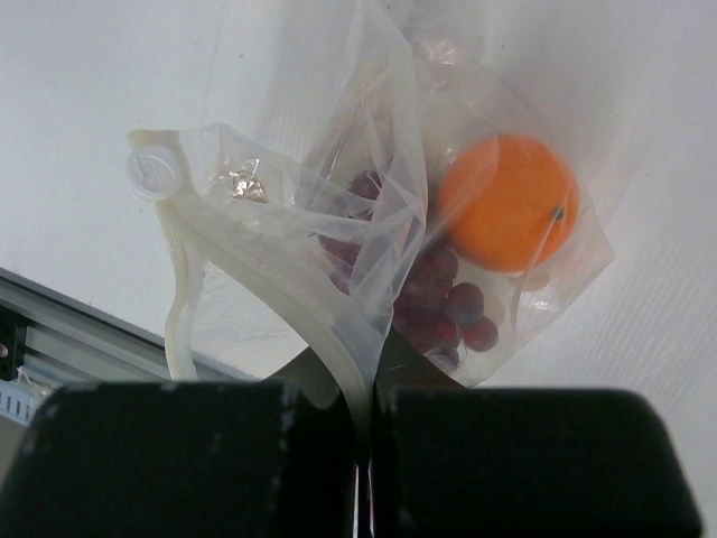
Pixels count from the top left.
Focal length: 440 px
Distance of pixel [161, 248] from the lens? 37.2 centimetres
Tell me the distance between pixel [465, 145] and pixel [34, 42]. 35.3 centimetres
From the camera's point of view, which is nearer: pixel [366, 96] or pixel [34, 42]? Pixel [366, 96]
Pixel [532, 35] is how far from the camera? 27.9 centimetres
